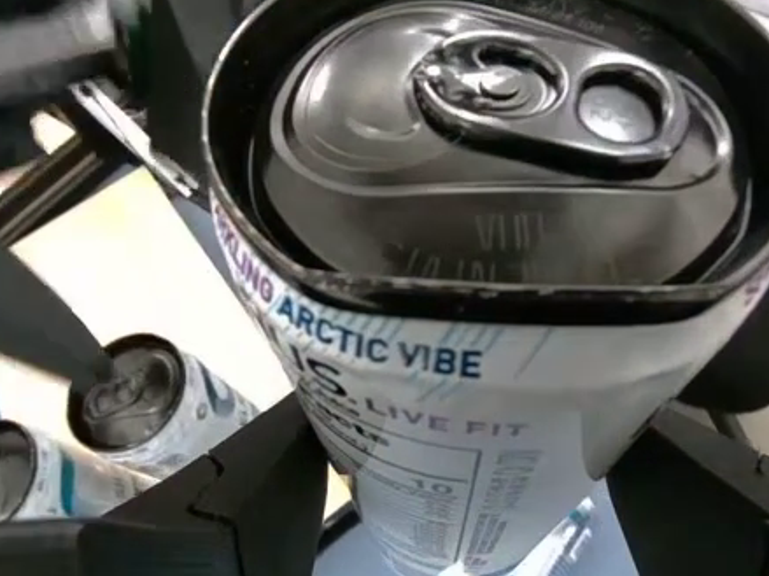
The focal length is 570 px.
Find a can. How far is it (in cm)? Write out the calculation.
Location: (153, 417)
Edges: (115, 461), (197, 360)
Apparent span = √((197 - 115)² + (461 - 360)²) = 130 px
Physical span ≈ 5.4 cm
Distance = focal length × physical span / apparent span = 570 × 5.4 / 130 = 23.7 cm
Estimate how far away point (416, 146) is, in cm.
6.5
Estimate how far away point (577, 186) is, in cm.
6.2
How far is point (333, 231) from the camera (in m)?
0.065
